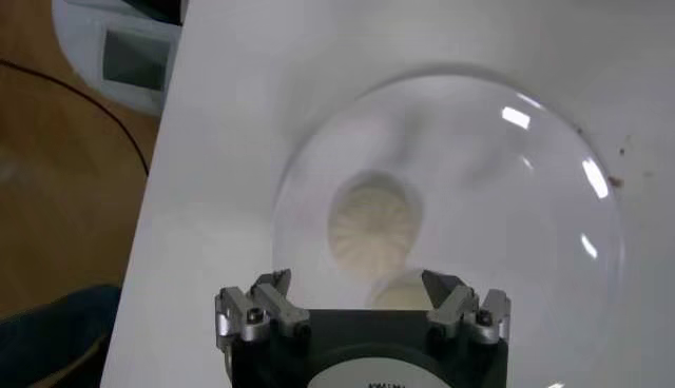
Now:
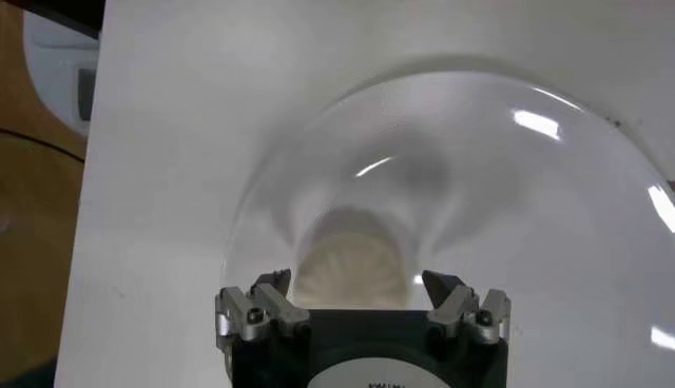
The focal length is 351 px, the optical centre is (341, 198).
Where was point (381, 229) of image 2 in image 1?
[396, 191]
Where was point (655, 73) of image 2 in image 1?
[612, 97]
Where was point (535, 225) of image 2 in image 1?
[511, 200]
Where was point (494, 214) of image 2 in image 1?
[482, 189]
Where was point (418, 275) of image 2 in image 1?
[420, 229]
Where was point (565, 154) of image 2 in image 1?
[540, 149]
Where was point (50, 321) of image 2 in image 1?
[46, 269]
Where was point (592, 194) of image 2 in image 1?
[555, 181]
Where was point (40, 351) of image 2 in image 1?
[34, 297]
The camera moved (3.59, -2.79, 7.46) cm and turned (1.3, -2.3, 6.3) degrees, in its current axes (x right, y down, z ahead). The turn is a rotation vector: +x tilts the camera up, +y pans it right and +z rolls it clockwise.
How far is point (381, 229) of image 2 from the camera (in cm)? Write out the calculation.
Match in image 1: (396, 191)
Lens distortion: small
With the camera's turn undone = (396, 191) rotated by (-1.3, 2.3, -6.3) degrees = (410, 192)
Shift in y = 192 - 229 = -37 px
Pixels from centre = 192 - 198 = -6 px
Depth = (focal length * move down - pixels from centre * move ahead) / shift = (351 * (-2.79) - (-6) * 7.46) / (-37) = (-979.29 - (-44.76)) / (-37) = -934.53 / (-37) = 25.3 cm
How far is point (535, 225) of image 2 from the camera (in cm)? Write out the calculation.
Match in image 1: (511, 200)
Lens distortion: small
With the camera's turn undone = (511, 200) rotated by (-1.3, 2.3, -6.3) degrees = (528, 188)
Shift in y = 188 - 225 = -37 px
Pixels from centre = 188 - 198 = -10 px
Depth = (focal length * move down - pixels from centre * move ahead) / shift = (351 * (-2.79) - (-10) * 7.46) / (-37) = (-979.29 - (-74.6)) / (-37) = -904.69 / (-37) = 24.5 cm
